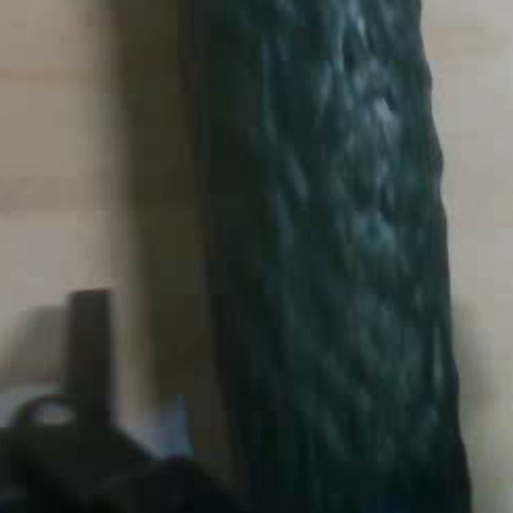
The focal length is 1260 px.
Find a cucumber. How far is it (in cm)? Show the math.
Pixel: (318, 153)
Opposite edges: (188, 91), (424, 60)
Span in pixels = sqrt((424 - 188)^2 + (91 - 60)^2) = 238 px
True span: about 3.6 cm
Depth = focal length * true span / span in pixels = 1260 * 3.6 / 238 = 19.1 cm
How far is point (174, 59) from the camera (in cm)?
21.9
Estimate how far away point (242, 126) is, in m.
0.187
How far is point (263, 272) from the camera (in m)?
0.184
